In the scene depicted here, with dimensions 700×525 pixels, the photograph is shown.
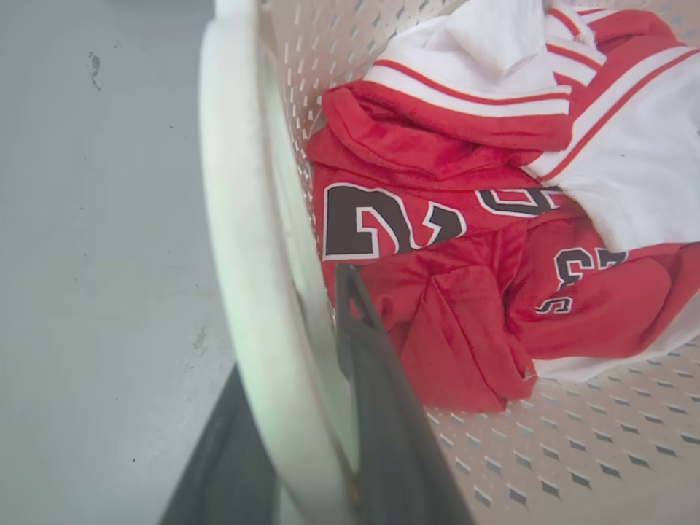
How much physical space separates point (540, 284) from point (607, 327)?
0.047m

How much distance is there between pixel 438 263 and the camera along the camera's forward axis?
222mm

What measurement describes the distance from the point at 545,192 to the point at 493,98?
0.064 meters

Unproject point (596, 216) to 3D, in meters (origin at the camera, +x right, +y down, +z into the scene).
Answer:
(0.139, -0.026, 0.205)

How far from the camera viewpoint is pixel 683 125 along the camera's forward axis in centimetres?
21.2

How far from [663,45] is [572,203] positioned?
10.4 cm

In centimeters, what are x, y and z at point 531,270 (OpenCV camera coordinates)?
(10.9, 0.4, 22.0)

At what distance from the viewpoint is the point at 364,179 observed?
21.6cm

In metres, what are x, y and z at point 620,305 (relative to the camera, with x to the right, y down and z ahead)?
(0.154, 0.025, 0.209)

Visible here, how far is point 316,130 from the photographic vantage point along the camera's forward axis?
0.706 ft

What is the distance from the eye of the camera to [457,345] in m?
0.207

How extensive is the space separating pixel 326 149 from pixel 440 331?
0.126 meters

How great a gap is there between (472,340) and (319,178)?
133 millimetres

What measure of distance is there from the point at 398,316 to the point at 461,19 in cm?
16.6

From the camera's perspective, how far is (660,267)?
21.6 centimetres

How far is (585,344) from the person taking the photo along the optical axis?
218mm

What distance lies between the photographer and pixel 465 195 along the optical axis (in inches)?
8.61

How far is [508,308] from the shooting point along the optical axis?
0.221 m
